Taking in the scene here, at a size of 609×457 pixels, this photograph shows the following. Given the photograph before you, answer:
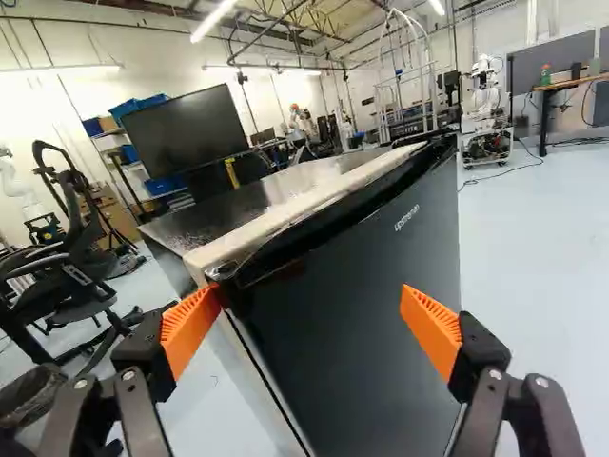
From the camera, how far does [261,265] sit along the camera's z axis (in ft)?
0.551

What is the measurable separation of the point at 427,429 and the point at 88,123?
428.7 cm

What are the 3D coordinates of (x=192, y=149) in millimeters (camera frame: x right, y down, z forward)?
(-1604, -1188, 2969)

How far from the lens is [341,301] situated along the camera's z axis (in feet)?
0.721

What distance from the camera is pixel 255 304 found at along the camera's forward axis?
161mm

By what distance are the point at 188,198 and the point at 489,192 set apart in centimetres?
455.2

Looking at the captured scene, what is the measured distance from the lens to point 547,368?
0.717 meters

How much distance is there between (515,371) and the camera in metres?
0.750

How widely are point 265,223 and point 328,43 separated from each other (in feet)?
32.822

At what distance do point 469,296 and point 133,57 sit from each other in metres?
6.290

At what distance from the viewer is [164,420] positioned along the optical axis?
913 millimetres

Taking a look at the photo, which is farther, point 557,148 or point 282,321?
point 557,148

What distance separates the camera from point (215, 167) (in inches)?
141.53

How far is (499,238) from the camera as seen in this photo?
1.470m

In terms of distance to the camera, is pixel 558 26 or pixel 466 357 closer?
pixel 466 357

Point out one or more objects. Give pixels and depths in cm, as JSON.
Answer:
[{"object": "flat black fridge door", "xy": [343, 328], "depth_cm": 22.7}]

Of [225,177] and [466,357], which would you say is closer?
[466,357]

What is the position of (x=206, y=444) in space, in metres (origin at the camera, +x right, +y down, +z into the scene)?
(-0.381, 0.727, 0.789)
